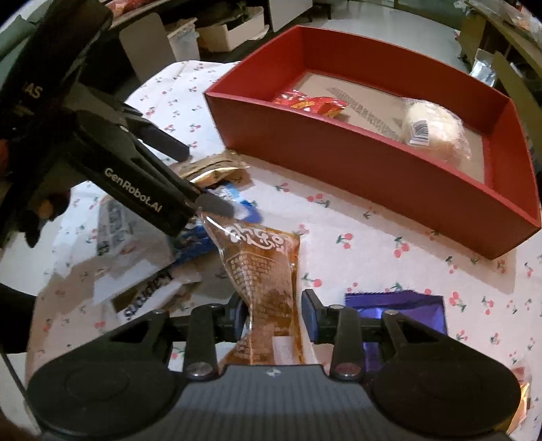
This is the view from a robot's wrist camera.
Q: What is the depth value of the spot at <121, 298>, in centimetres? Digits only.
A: 16.6
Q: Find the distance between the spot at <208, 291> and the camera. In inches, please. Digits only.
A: 7.1
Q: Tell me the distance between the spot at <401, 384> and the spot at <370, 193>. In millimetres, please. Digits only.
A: 166
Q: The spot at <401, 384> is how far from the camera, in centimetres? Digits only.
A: 4.6
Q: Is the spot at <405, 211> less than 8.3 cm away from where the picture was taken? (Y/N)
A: N
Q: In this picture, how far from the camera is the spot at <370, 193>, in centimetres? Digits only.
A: 18.9
